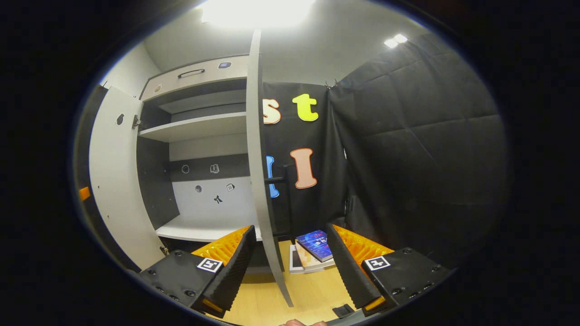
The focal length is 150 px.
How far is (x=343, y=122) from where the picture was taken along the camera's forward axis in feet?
3.303

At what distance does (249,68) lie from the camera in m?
0.157

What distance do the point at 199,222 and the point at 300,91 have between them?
1249mm

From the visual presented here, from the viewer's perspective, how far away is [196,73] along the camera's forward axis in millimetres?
330

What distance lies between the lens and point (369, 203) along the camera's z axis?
85.1cm

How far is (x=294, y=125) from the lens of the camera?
3.397 feet

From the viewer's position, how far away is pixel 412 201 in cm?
50.5

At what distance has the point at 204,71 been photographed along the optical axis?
1.105 feet

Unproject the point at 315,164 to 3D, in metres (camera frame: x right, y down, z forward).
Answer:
(0.180, -0.013, 1.073)

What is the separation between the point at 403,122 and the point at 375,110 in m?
0.218

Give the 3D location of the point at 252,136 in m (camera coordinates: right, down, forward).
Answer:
(-0.045, -0.039, 0.161)

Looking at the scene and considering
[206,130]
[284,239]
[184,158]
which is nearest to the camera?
[206,130]

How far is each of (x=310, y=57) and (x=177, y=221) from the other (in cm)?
173.3

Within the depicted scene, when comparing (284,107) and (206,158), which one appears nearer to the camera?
(206,158)

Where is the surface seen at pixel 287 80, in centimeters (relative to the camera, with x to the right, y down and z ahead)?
(-3.1, -84.4, 105.6)

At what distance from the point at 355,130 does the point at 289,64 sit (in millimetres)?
917

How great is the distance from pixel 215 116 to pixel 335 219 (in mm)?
1105

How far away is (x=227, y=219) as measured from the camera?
57.5 centimetres

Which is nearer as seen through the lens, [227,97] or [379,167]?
[227,97]

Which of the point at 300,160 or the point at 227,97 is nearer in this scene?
the point at 227,97

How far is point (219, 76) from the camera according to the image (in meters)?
0.354

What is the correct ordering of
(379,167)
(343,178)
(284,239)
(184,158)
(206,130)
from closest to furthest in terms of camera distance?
(206,130) → (184,158) → (379,167) → (284,239) → (343,178)

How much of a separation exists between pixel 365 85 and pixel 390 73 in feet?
0.765
